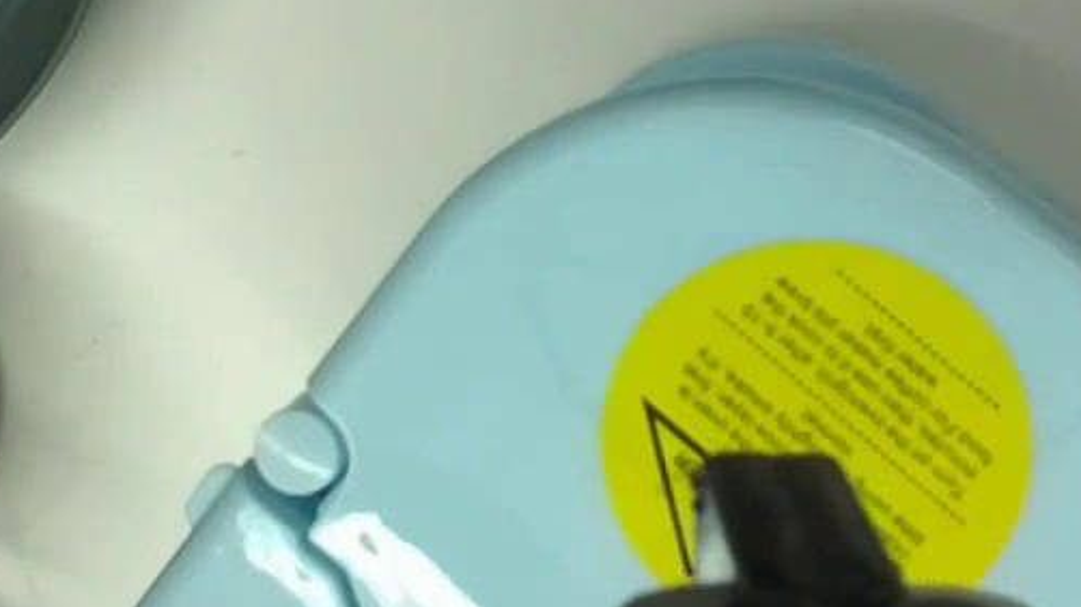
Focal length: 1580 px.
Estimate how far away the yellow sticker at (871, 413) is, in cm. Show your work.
Actual size ≈ 6.4 cm
Endpoints: (604, 413), (1028, 413)
Size in the image = 1028 - 604 = 424 px
Distance = focal length * actual size / size in the image = 1580 * 6.4 / 424 = 23.8 cm
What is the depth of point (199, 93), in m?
0.47
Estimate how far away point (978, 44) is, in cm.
42.3
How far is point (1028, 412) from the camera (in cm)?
23.7
